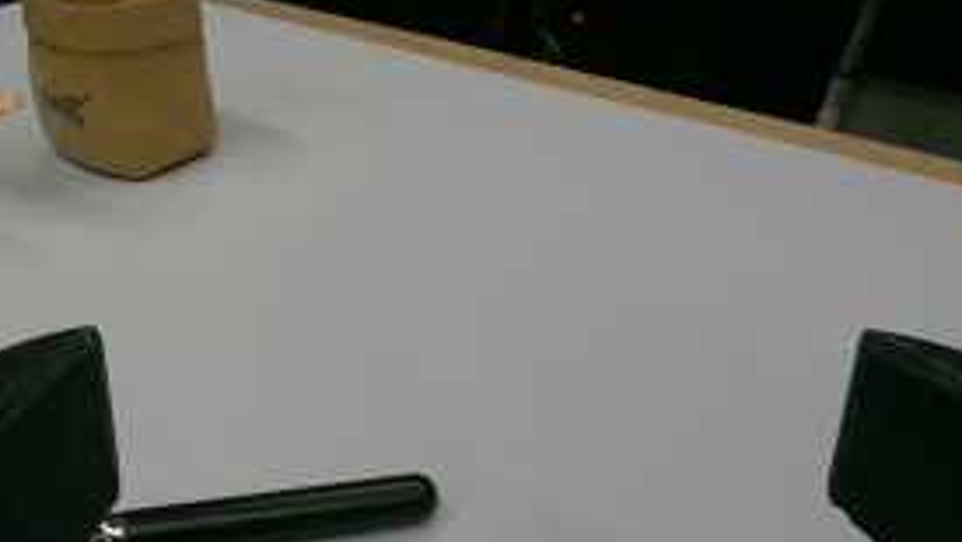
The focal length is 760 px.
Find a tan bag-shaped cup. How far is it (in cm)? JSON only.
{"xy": [120, 75], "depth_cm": 31.7}
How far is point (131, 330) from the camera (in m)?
0.252
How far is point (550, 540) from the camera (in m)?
0.186
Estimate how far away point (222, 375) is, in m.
0.234
